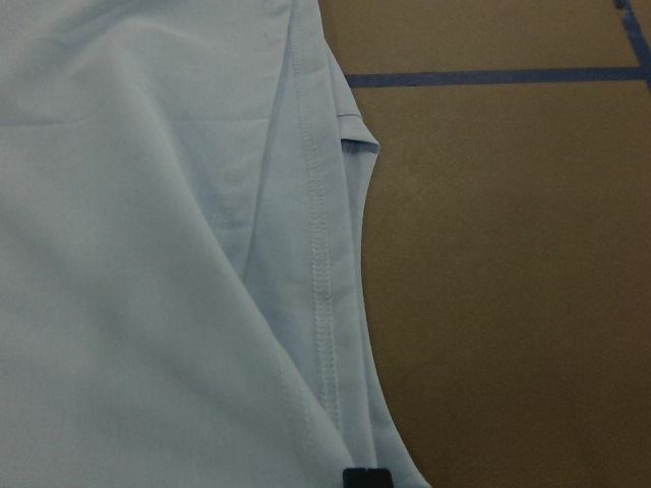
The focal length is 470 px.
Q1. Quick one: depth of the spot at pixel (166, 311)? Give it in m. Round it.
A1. The camera is 0.21 meters from the spot at pixel (166, 311).

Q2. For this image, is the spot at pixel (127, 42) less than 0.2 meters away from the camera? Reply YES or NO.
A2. NO.

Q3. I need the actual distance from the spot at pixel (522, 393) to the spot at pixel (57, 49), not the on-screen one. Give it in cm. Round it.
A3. Best guess: 31 centimeters.

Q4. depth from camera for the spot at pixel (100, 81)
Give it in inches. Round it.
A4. The depth is 11 inches.

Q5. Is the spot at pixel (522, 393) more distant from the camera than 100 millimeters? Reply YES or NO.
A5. YES.

